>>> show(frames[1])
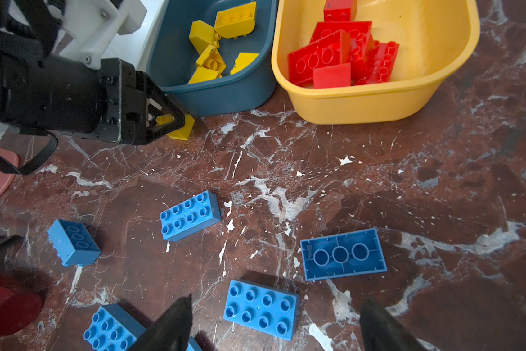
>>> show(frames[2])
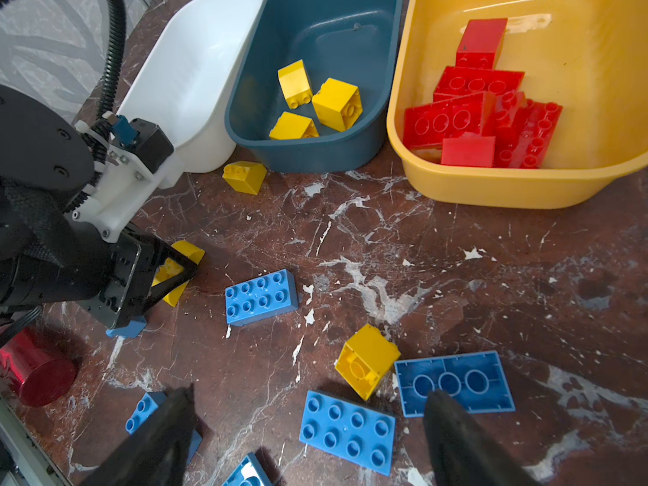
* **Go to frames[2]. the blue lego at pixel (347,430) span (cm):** 6
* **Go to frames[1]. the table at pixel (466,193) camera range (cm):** 18
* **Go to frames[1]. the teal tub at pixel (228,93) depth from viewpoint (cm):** 23
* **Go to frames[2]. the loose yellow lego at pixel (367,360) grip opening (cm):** 4
